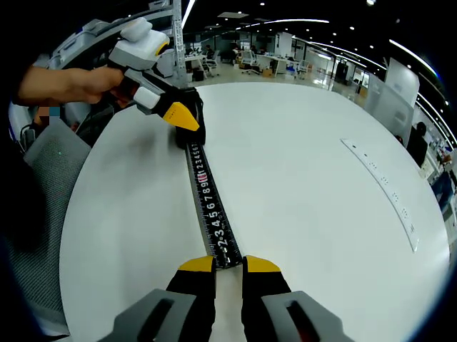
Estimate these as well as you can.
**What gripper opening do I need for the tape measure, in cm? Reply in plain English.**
About 2.5 centimeters across.

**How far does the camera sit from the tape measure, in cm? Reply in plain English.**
I'd say 12.5 centimeters.

